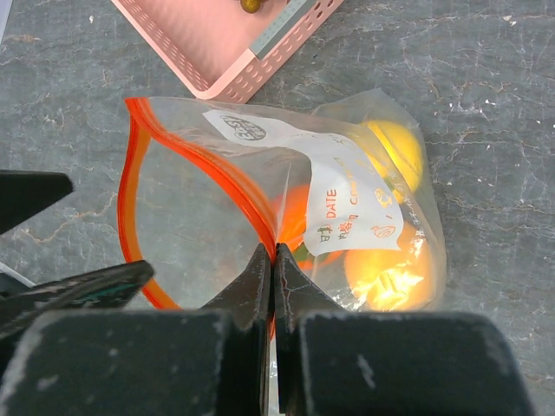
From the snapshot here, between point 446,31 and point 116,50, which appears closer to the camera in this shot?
point 446,31

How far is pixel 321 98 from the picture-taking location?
36.3 cm

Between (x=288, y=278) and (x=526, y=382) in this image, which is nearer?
(x=288, y=278)

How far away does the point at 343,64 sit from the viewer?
35.7 centimetres

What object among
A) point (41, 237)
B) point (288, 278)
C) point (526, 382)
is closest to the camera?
point (288, 278)

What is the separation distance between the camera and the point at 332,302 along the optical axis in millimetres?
81

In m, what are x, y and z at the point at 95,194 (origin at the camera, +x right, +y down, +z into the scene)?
(-0.242, -0.019, 0.448)

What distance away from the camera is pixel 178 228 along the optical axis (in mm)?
412

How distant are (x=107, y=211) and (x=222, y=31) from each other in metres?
0.27

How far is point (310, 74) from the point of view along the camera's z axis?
367mm

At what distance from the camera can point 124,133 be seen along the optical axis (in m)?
0.44

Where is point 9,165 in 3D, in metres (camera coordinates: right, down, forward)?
(-0.395, -0.064, 0.494)

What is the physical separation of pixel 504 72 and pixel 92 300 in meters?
0.38

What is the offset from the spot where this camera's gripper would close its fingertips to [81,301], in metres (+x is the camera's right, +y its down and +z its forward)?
(-0.080, 0.022, -0.009)

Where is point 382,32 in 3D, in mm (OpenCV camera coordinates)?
(109, -182, 345)

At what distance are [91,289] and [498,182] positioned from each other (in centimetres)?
34.1

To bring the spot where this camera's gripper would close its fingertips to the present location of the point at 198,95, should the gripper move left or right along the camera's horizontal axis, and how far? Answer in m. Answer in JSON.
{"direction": "left", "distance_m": 0.071}

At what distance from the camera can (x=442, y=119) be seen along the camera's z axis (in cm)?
33.0

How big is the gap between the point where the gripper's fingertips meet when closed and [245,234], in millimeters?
241

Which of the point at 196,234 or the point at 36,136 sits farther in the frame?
the point at 36,136

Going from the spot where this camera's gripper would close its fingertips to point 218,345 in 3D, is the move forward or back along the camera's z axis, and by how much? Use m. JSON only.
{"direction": "back", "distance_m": 0.116}

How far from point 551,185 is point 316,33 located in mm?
274

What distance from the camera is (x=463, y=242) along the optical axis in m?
0.33

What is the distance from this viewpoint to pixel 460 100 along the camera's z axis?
0.33 meters

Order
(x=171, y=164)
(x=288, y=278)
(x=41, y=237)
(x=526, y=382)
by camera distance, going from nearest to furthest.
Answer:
(x=288, y=278), (x=526, y=382), (x=171, y=164), (x=41, y=237)

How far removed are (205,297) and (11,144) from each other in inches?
14.78

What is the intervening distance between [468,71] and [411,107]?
2.37 inches
